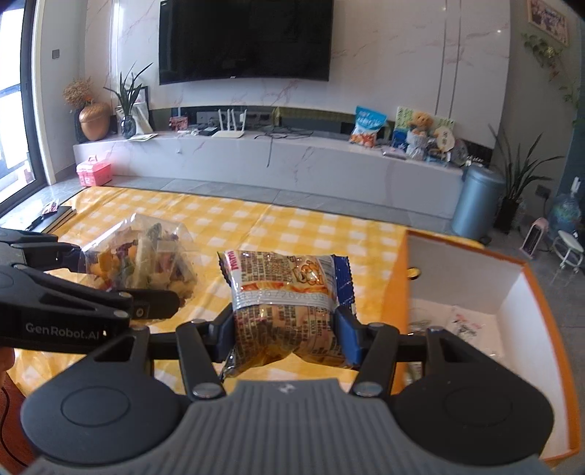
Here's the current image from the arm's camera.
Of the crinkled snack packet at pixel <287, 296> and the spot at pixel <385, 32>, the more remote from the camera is the spot at pixel <385, 32>.
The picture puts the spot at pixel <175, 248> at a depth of 15 centimetres.
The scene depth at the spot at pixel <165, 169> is 174 centimetres.
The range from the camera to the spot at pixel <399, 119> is 145 centimetres.
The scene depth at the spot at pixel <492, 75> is 110 centimetres.
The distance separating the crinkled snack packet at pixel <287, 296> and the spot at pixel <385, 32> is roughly 175 centimetres.
